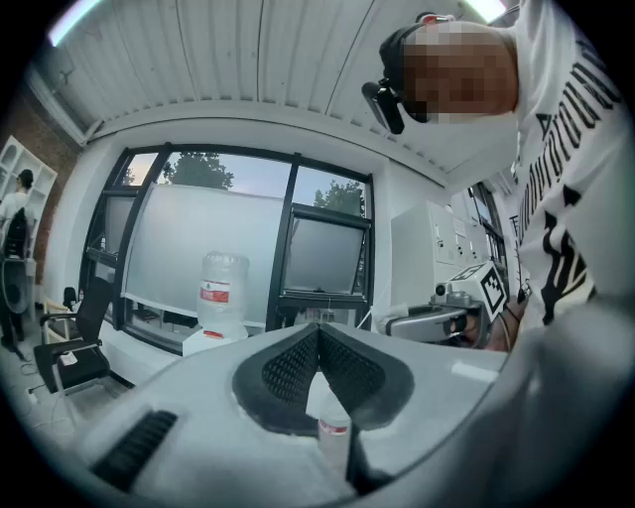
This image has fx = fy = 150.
Q: If I'm looking through this camera, how far away is the surface at (293, 375)? Tell me briefly.
A: Around 0.07 m.
Q: how far away is the surface at (356, 220) from the camera in this shot
Tell me briefly.
A: The camera is 1.51 m from the surface at (356, 220).
Q: i need the depth for the surface at (422, 333)
Tell me briefly.
A: The depth is 0.14 m.
Q: Report the depth value at the surface at (311, 157). Tell me briefly.
A: That's 1.57 m.
Q: For this photo, is the surface at (220, 294) or the surface at (444, 155) closer to the camera? Tell me briefly.
A: The surface at (220, 294) is closer to the camera.
Q: Please report the distance between the lens and the surface at (272, 188). Tell me briefly.
A: 1.44 m.
